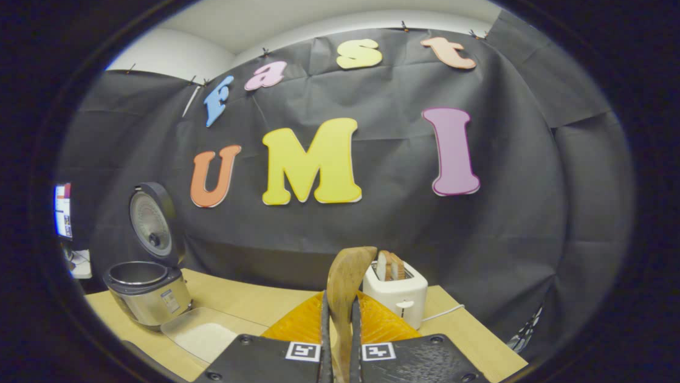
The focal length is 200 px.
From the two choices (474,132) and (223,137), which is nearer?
(474,132)

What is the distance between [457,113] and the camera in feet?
1.696

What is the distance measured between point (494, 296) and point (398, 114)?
741 mm

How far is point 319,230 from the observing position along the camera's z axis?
611mm

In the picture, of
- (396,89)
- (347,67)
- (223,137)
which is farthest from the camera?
(223,137)

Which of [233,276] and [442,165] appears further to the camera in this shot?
[233,276]

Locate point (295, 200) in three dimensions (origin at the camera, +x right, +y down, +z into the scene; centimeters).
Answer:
(-14.8, 3.0, 65.1)

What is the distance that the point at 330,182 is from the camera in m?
0.622

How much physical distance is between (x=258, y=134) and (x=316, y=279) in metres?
0.681

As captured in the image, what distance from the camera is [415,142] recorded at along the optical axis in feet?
1.845

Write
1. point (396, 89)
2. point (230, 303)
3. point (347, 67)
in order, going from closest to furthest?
point (230, 303)
point (396, 89)
point (347, 67)

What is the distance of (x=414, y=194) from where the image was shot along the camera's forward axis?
547mm

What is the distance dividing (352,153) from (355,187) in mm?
124

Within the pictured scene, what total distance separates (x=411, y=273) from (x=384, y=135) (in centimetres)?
45.6

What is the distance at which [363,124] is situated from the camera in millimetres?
629

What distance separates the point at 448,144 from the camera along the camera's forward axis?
0.521 metres

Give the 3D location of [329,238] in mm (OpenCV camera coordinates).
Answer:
(-31, 163, 600)

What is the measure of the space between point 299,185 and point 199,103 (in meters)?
1.142

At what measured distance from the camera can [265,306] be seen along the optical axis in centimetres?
48.0

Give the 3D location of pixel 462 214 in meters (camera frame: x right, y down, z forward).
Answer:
(0.363, 0.065, 0.508)

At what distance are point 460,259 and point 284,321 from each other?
0.608 m

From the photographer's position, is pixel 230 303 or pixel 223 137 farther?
pixel 223 137

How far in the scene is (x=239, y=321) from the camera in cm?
37.2
